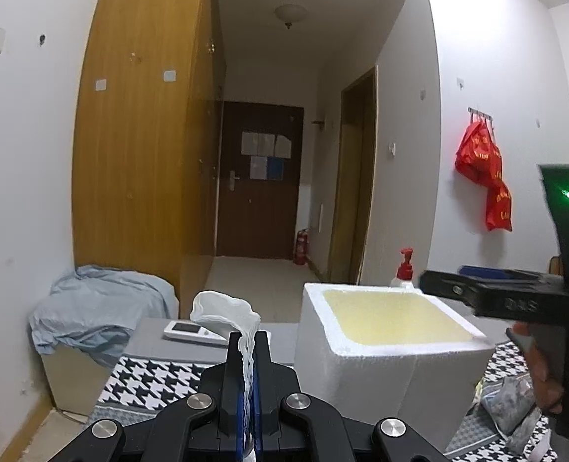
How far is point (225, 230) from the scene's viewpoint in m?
3.977

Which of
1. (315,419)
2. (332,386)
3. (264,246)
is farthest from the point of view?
(264,246)

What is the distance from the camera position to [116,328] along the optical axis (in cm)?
92.9

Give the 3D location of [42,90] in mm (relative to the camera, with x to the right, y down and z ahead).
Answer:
(-969, -632, 875)

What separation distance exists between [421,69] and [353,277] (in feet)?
6.056

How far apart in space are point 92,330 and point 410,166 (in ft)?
6.021

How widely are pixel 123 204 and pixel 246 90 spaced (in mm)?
2971

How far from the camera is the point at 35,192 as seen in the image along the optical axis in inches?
37.22

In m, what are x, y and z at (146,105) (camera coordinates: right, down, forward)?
(-0.637, -0.620, 1.271)

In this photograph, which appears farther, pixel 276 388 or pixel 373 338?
pixel 373 338

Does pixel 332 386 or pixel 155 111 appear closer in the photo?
pixel 332 386

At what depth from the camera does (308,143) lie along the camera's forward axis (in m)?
3.961

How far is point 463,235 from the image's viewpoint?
59.54 inches

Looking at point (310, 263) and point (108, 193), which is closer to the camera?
point (108, 193)

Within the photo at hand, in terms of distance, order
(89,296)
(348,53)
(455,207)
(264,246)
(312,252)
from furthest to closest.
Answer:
1. (264,246)
2. (312,252)
3. (348,53)
4. (455,207)
5. (89,296)

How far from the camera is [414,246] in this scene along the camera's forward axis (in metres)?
1.650

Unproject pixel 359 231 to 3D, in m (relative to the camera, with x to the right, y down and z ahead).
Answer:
(0.657, -0.007, 2.617)

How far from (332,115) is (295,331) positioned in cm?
304.3

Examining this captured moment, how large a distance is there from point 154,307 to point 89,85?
116.8cm

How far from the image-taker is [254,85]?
3.733 m

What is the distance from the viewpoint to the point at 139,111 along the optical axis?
4.168 ft

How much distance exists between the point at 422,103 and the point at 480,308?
175.8cm

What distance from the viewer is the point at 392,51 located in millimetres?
1821
